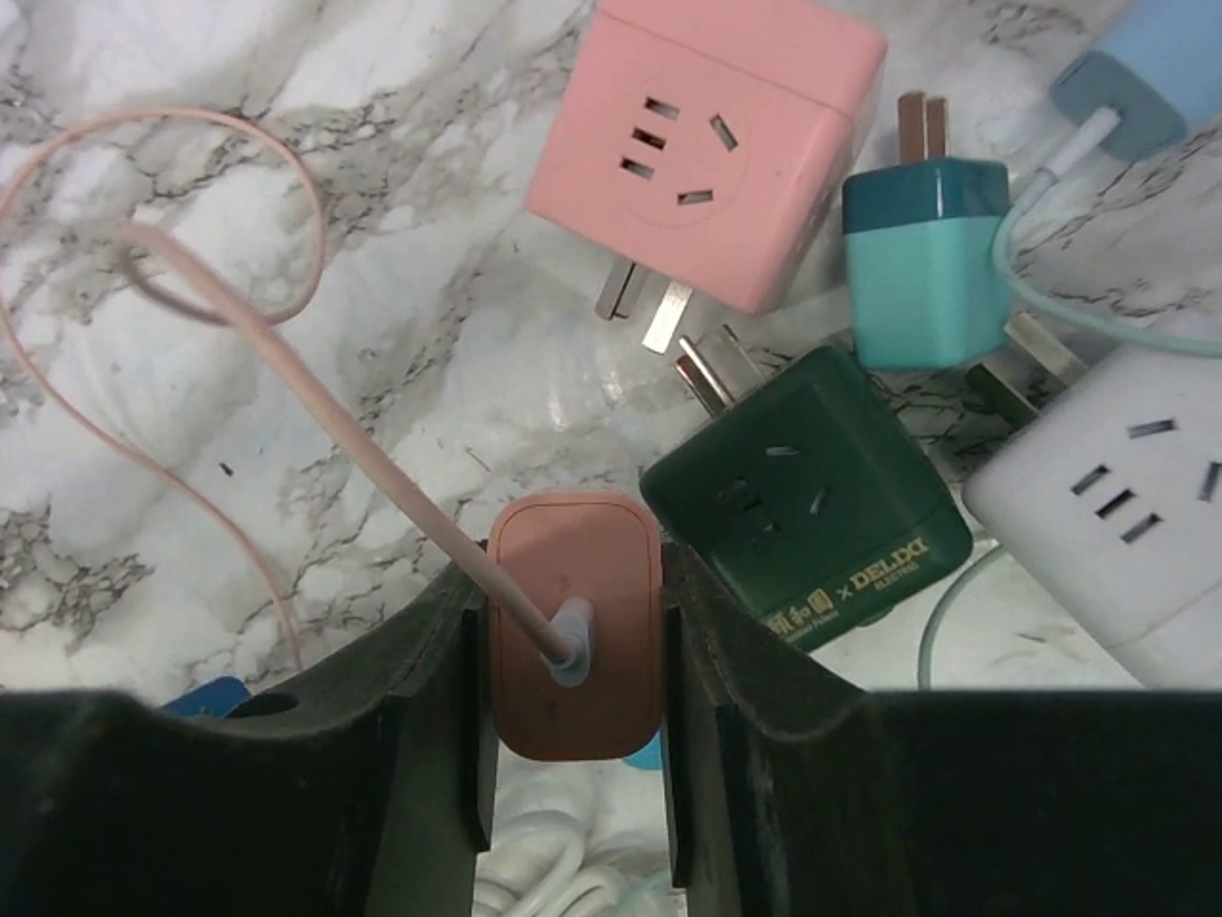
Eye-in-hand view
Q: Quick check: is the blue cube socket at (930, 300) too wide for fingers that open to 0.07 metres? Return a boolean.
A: False
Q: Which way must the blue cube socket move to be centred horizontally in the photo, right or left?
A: Left
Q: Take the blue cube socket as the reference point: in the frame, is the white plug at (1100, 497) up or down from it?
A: Down
